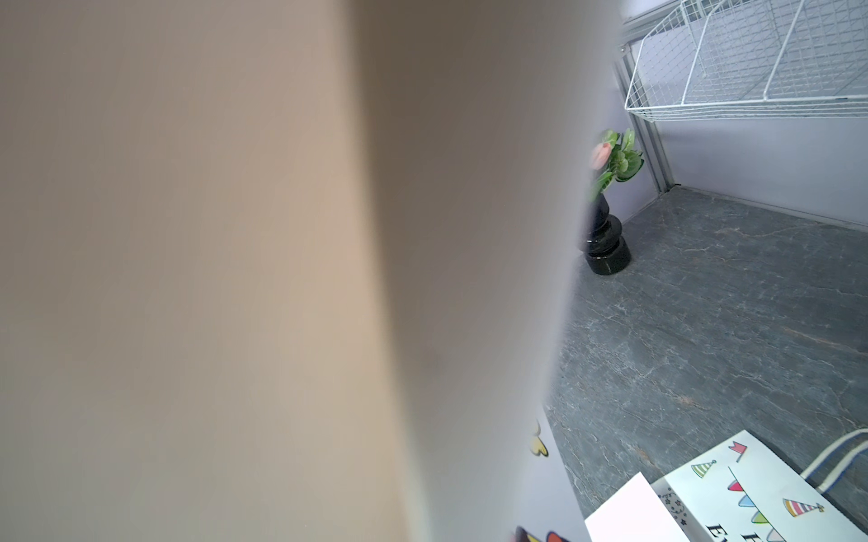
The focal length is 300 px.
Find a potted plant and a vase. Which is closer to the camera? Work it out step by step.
Potted plant: at (616, 161), depth ~ 55.9 cm
Vase: at (607, 253), depth ~ 68.1 cm
Depths: 55.9 < 68.1
Closer to the camera: potted plant
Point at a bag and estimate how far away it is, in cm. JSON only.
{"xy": [733, 495], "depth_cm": 35.5}
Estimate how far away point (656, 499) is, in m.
0.366
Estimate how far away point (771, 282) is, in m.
0.490
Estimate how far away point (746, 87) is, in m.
0.489
